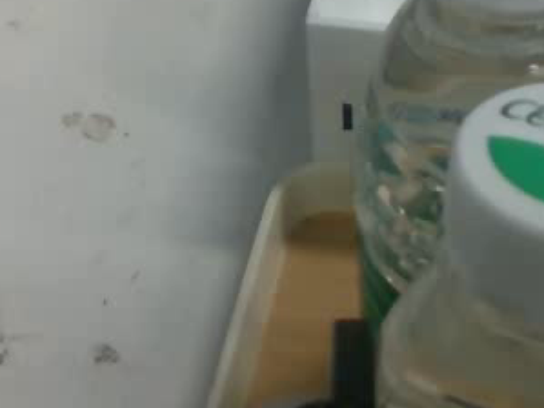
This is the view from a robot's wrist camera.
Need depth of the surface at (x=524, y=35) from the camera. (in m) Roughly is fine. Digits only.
0.18

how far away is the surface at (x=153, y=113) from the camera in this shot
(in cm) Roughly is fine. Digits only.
40

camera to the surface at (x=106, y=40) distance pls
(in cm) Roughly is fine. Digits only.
42

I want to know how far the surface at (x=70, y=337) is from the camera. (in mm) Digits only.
345

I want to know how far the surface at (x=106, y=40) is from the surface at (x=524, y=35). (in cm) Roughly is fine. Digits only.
26

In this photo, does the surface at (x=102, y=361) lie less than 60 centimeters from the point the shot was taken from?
Yep

